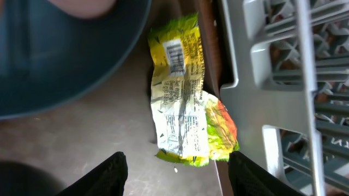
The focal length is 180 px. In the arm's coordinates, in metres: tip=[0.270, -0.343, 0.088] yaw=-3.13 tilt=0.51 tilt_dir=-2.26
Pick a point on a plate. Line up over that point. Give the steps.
Plate: at (66, 54)
Spot straight below the gripper: (144, 124)
Gap right in the image: about -0.067 m
Gap up in the image: about 0.066 m
Image right, in the arm's axes = (cos(yaw), sin(yaw)) = (cos(-3.13), sin(-3.13)) = (-1.000, -0.012)
Image up, in the arm's axes = (-sin(yaw), cos(yaw)) = (0.012, -1.000)
Move = gap right * image right + gap up * image up = -0.067 * (-1.000, -0.012) + 0.066 * (0.012, -1.000) = (0.068, -0.065) m
Goal = tip + move = (0.270, -0.343) + (0.068, -0.065) = (0.338, -0.408) m
Length of the move = sqrt(0.068^2 + (-0.065)^2) = 0.094 m
Lined up before moving (within 0.02 m)? 0.094 >= 0.02, so no
